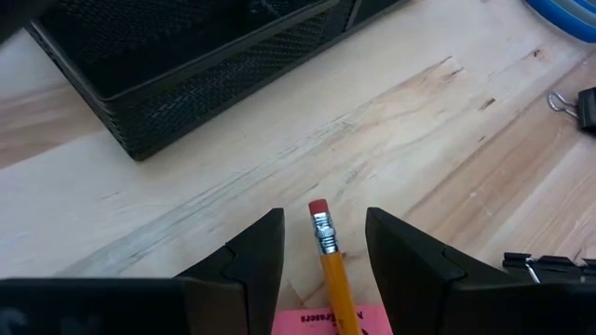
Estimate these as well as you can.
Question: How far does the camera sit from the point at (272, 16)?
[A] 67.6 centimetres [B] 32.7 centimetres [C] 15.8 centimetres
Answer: C

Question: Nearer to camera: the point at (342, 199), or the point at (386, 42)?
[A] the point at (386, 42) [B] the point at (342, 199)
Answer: B

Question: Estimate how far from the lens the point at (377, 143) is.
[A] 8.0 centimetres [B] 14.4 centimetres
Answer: B

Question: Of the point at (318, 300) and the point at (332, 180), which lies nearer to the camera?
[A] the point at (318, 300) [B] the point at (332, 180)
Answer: A

